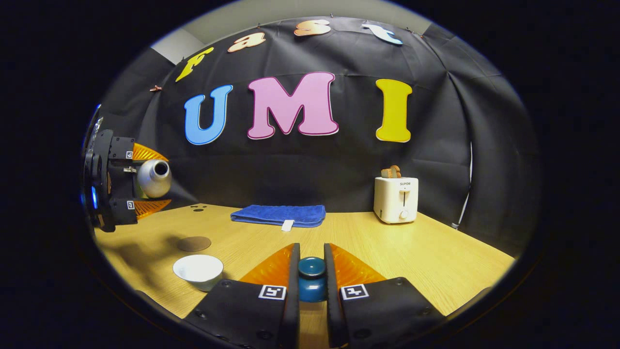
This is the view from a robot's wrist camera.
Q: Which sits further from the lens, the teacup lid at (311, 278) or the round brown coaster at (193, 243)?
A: the round brown coaster
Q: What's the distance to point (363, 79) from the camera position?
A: 50.4 centimeters
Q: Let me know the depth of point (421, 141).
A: 52.7 centimeters
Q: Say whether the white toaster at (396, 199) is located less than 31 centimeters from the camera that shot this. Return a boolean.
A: false
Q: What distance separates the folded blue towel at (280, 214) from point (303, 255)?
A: 29.6 centimeters
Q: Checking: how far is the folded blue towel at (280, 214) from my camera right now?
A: 58.7 centimeters
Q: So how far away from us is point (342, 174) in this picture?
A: 64.8 centimeters
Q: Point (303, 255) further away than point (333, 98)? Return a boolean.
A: false
